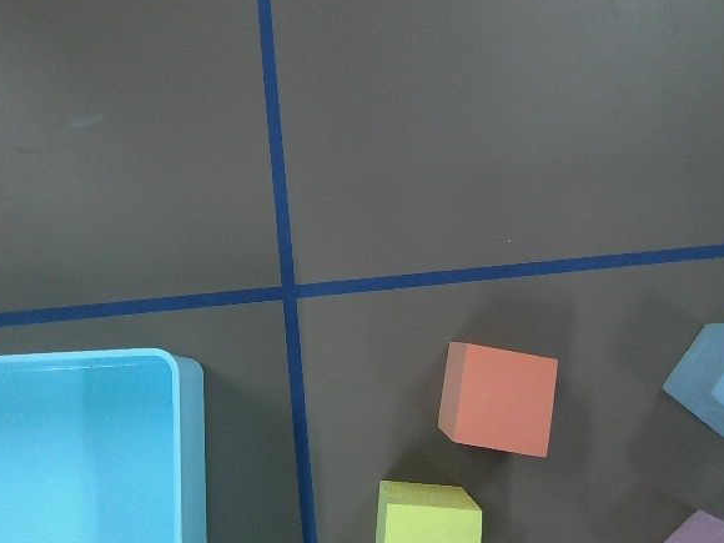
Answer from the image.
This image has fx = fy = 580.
[request] The spot at column 397, row 499 — depth in cm? Return JSON.
[reply] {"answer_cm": 37.6}
[request] Given 80 centimeters, is the turquoise bin at pixel column 190, row 462 nearer the camera than that? Return JSON.
[reply] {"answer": true}
[request] What depth would a depth sensor at the camera report for the spot at column 63, row 387 in cm? Return JSON.
[reply] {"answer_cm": 41.3}
[request] Find the depth of the spot at column 438, row 6. [cm] Return JSON.
[reply] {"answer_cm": 45.5}
[request] How far away from the viewer does the spot at column 451, row 107 sit in cm? Return JSON.
[reply] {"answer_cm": 44.8}
[request] What's the distance between the spot at column 195, row 297 and the turquoise bin at pixel column 190, row 462 in cm? Return JSON.
[reply] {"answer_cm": 12.4}
[request] camera to the spot at column 155, row 508 distance pls
[cm] Return JSON.
[reply] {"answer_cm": 40.7}
[request] Depth to the spot at column 195, row 297, please. [cm] Return JSON.
[reply] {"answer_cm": 42.6}
